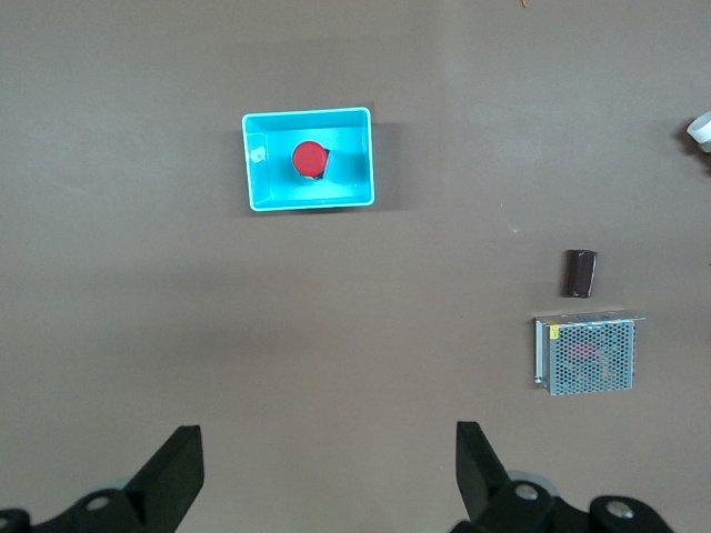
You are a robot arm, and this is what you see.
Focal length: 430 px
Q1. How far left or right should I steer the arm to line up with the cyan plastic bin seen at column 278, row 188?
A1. 96 millimeters left

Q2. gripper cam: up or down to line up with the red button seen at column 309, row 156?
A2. up

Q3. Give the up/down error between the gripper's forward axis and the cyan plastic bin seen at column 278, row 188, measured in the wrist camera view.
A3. 135 millimeters up

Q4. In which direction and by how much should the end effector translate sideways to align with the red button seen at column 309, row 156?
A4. 45 millimeters left

